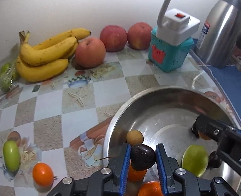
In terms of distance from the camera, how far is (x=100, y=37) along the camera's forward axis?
32.0 cm

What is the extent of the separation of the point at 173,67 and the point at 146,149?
0.754 feet

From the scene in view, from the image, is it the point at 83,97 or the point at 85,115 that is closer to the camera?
the point at 85,115

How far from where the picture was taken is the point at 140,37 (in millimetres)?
308

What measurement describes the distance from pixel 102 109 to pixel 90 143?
0.210ft

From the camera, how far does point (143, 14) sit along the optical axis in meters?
0.343

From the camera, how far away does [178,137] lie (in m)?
0.189

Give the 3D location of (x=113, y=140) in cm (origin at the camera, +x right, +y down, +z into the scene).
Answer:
(-1.1, 5.6, 16.4)

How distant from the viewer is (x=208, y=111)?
0.198 m

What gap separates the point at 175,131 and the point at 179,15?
20.5cm

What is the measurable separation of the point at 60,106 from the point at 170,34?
23.9cm

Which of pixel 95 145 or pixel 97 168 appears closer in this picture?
pixel 97 168

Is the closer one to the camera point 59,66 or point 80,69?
point 59,66

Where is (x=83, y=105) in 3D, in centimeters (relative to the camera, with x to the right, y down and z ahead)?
(-6.7, 1.2, 23.0)

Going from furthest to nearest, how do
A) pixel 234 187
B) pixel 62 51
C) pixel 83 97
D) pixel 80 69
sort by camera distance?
pixel 80 69, pixel 62 51, pixel 83 97, pixel 234 187

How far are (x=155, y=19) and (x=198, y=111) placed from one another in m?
0.330

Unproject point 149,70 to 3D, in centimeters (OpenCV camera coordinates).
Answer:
(6.5, -6.4, 28.7)

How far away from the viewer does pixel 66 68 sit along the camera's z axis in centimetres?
30.4

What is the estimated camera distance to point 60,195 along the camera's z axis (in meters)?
0.052

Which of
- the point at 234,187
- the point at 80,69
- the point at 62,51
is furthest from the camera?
the point at 80,69

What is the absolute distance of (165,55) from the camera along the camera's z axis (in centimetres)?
25.4

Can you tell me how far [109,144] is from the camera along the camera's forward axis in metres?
0.157

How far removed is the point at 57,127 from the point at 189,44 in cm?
30.8
